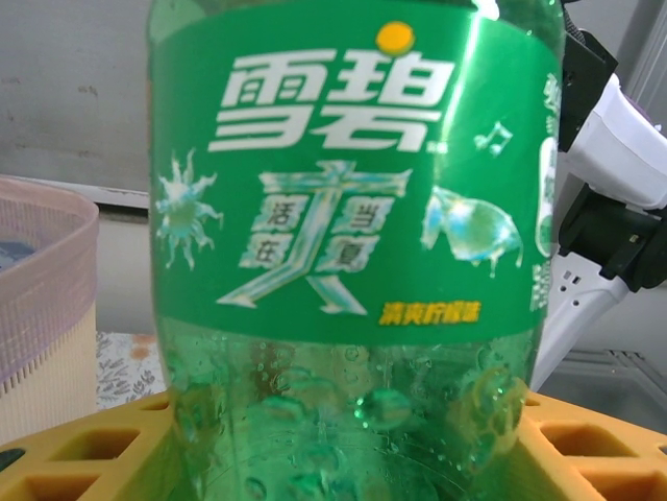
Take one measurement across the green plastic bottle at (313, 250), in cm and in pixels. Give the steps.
True span ≈ 6.5 cm
Edges: (152, 250), (547, 250)
Apparent span = 547 − 152 = 395 px
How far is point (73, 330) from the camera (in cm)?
36.7
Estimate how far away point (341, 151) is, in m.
0.053
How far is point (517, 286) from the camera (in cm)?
6.2
